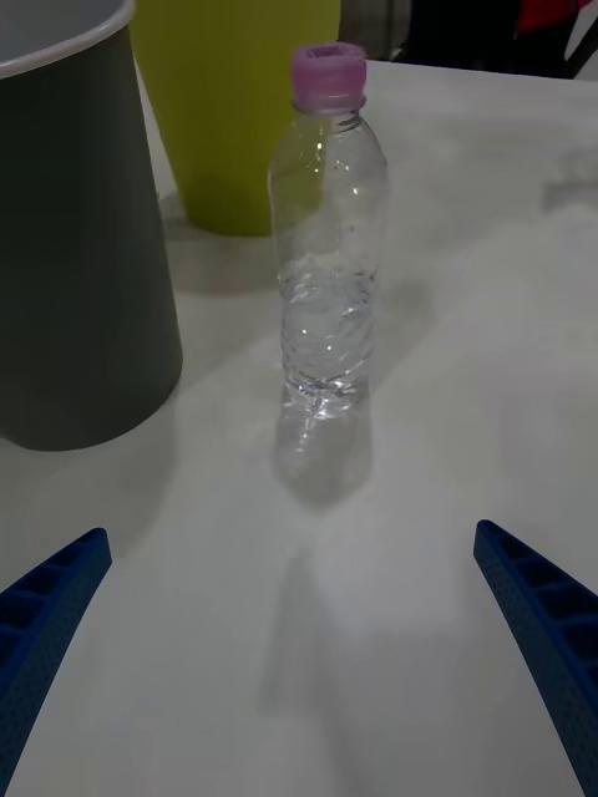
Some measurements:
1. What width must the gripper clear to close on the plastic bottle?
~6.0 cm
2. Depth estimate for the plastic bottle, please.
~25.9 cm
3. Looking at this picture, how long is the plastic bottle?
~21.8 cm
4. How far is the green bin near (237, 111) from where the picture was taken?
~41.0 cm
